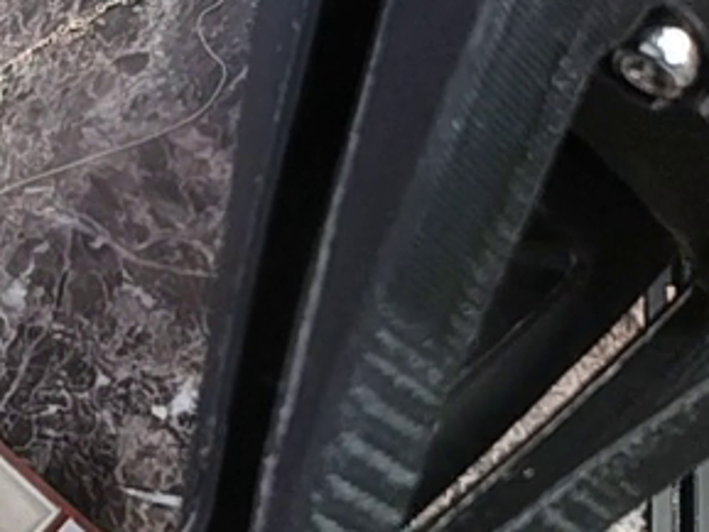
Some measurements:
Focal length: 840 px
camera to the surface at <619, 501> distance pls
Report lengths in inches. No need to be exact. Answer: 3 inches.
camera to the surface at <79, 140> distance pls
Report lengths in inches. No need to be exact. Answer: 14 inches.
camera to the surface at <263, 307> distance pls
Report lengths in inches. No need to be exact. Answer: 3 inches.
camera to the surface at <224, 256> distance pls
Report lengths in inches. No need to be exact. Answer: 3 inches.
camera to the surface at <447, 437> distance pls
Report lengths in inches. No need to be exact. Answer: 3 inches.
